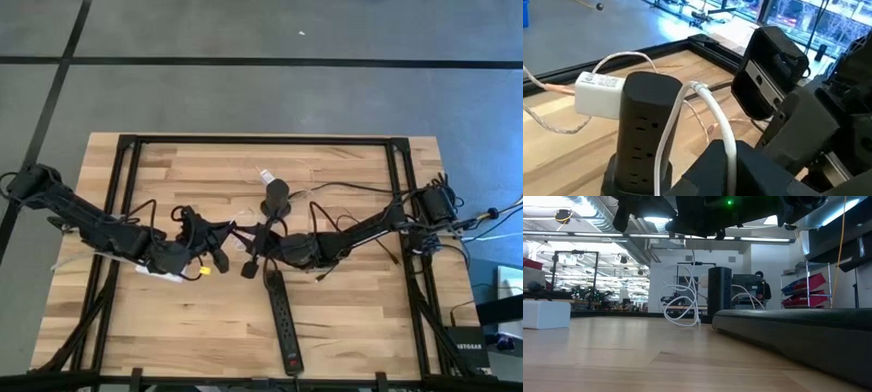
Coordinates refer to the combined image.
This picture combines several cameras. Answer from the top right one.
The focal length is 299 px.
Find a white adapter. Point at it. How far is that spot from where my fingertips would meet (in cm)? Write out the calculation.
Where the fingertips would meet: pixel (721, 157), depth ≈ 11.0 cm
White adapter: pixel (599, 95), depth ≈ 30.2 cm
Ahead = object depth - fingertip depth = 30.2 - 11.0 = 19.2 cm
Right of the fingertips ≈ -10.5 cm
Down from the fingertips ≈ -2.9 cm
Distance = sqrt(ahead^2 + right^2 + down^2) = sqrt(19.2^2 + (-10.5)^2 + (-2.9)^2) = 22.1 cm
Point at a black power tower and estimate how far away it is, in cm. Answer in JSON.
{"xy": [641, 144], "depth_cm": 30.6}
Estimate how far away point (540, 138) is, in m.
0.426
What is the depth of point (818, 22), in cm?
306.5
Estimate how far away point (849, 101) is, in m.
0.156
